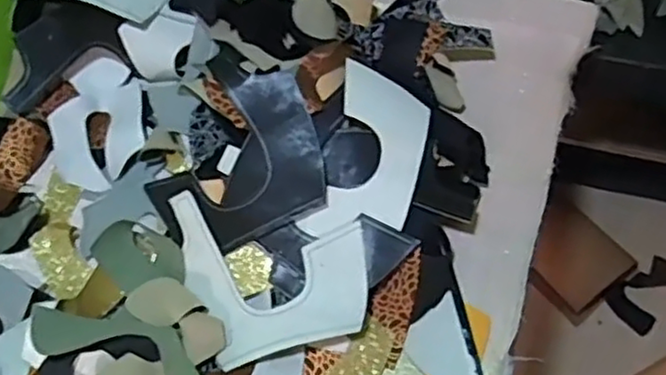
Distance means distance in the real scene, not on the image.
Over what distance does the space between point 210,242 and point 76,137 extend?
0.748 ft

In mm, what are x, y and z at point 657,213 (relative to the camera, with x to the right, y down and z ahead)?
(715, 58, 1509)

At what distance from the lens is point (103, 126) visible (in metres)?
0.791

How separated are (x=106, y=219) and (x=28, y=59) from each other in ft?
0.665

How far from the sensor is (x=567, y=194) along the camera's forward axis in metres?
1.505

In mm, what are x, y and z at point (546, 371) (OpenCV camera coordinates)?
(500, 432, 1592)

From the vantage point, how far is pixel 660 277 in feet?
4.713

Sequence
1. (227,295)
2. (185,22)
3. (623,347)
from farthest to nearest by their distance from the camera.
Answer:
1. (623,347)
2. (185,22)
3. (227,295)

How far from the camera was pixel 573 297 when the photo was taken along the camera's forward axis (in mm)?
1422

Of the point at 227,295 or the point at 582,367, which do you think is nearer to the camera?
the point at 227,295

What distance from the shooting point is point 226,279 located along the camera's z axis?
662mm

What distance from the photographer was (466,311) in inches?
26.52

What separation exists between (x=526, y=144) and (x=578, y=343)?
0.857 metres

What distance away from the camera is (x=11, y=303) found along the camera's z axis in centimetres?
71.8

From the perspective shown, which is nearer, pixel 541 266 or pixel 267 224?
pixel 267 224

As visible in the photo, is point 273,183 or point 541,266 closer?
point 273,183

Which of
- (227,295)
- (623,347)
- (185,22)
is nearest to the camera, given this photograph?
(227,295)

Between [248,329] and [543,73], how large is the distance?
0.455m

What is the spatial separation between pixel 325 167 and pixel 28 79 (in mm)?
369

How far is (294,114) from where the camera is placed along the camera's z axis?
2.133 feet

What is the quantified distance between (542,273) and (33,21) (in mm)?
1088

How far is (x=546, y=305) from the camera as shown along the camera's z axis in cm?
149.8

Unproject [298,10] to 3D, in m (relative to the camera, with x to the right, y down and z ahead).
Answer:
(-0.038, -0.192, 0.752)
